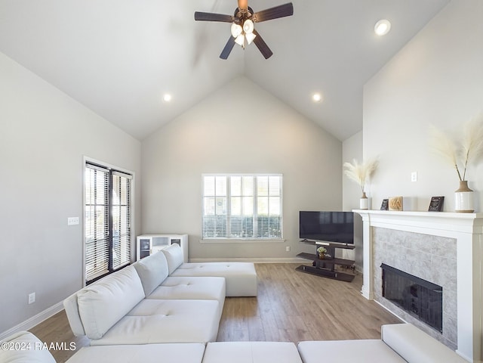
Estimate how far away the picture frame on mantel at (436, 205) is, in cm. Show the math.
Edge pixels: (429, 204), (443, 204)
Real span ~ 15.0 cm
Span in pixels = 443 - 429 = 14 px
Focal length ~ 240 px
Depth = focal length * real span / span in pixels = 240 * 15.0 / 14 = 257.1 cm
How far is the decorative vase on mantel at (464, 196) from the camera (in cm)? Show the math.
Edge pixels: (463, 180), (464, 212)
Real span ~ 28.5 cm
Span in pixels = sqrt((464 - 463)**2 + (212 - 180)**2) = 32 px
Depth = focal length * real span / span in pixels = 240 * 28.5 / 32 = 213.8 cm
